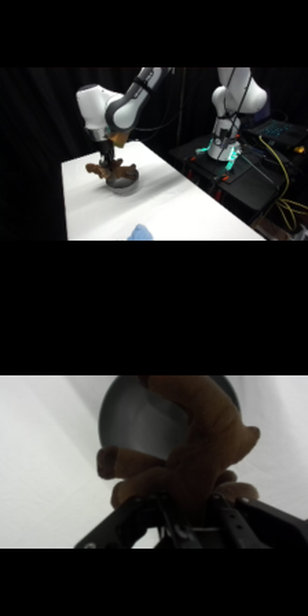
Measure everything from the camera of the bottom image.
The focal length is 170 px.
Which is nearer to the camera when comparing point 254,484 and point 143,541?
point 254,484

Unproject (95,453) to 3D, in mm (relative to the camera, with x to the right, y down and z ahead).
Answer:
(-100, -19, 283)

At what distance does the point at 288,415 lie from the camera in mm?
252

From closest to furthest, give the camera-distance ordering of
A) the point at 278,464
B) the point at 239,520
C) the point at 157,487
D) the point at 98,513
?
the point at 239,520
the point at 157,487
the point at 278,464
the point at 98,513

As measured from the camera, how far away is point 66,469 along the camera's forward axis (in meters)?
0.295

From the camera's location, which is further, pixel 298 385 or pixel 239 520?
pixel 298 385

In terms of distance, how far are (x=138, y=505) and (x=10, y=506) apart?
0.353 meters

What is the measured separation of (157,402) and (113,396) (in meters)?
0.071

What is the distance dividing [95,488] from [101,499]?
24 millimetres

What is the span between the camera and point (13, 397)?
258 millimetres

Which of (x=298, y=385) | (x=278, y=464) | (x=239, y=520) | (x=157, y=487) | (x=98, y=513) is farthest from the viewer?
(x=98, y=513)

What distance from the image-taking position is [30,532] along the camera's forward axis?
34.5cm

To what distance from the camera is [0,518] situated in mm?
336

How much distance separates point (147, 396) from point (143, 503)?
183 mm

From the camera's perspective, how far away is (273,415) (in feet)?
0.830

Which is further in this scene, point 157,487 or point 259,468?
point 259,468

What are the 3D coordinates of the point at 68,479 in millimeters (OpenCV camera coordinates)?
(-157, 27, 301)

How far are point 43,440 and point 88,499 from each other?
5.06 inches

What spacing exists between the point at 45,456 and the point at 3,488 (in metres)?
0.115

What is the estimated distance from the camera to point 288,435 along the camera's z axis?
0.857ft

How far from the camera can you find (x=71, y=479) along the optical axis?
11.84 inches

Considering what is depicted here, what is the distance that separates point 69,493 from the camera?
31.0 centimetres

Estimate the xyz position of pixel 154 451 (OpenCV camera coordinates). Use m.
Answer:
(0.000, -0.021, 0.275)
